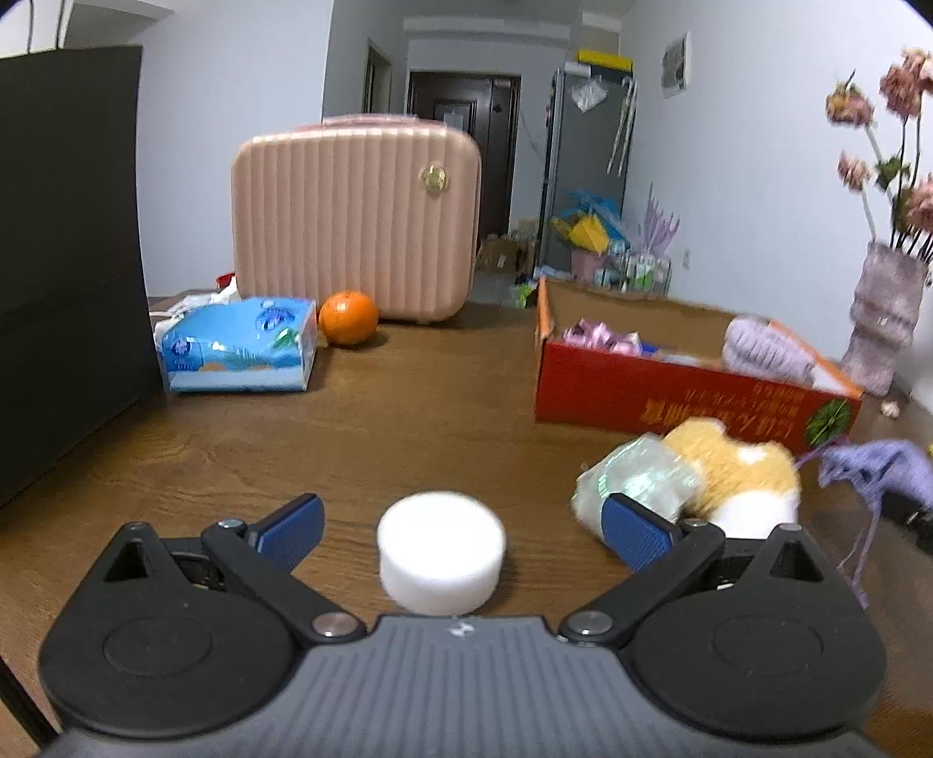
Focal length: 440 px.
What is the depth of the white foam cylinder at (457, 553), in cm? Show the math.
Real size ~ 5.6 cm
Opposite edges: (379, 553), (504, 553)
Size in the image = 504 - 379 = 125 px
Depth = focal length * real size / size in the image = 440 * 5.6 / 125 = 19.7 cm
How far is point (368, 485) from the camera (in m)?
0.270
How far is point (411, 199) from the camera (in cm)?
45.0
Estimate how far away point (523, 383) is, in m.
0.412
